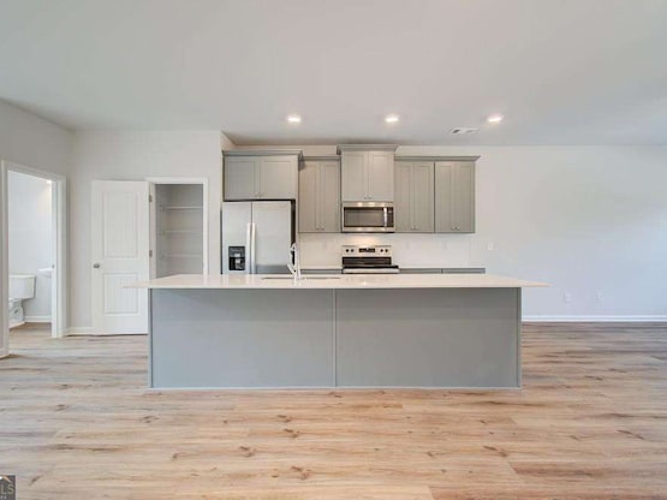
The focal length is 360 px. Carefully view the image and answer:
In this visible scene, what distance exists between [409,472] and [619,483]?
40.2 inches

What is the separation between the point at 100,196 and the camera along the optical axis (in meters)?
4.62

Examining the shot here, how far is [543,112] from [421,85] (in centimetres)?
169

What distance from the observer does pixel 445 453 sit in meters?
2.04

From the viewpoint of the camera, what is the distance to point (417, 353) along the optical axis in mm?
2969

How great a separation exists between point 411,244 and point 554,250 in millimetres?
2171

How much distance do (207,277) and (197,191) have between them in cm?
272

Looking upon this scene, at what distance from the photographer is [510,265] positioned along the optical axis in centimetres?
553

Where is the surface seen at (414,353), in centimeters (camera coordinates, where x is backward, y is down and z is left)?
(-297, 85, -65)

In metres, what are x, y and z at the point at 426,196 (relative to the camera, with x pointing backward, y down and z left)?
(-5.14, -0.76, -1.30)

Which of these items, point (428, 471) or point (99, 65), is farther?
point (99, 65)

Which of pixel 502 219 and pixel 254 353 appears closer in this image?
pixel 254 353

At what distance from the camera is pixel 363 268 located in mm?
4979

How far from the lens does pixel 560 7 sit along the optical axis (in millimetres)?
2265

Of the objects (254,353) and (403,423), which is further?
(254,353)

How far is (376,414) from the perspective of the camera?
8.24 feet

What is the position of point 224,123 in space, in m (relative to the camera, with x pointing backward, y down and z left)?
(-4.39, -1.55, 1.34)

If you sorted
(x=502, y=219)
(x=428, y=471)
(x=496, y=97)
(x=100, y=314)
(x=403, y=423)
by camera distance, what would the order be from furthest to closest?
(x=502, y=219)
(x=100, y=314)
(x=496, y=97)
(x=403, y=423)
(x=428, y=471)

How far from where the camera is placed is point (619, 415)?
2.53 m

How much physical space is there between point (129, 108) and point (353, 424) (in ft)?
12.8

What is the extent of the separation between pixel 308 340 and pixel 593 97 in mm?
3680

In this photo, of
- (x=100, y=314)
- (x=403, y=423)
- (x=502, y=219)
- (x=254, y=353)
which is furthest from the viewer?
(x=502, y=219)

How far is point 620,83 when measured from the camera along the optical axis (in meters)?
3.37
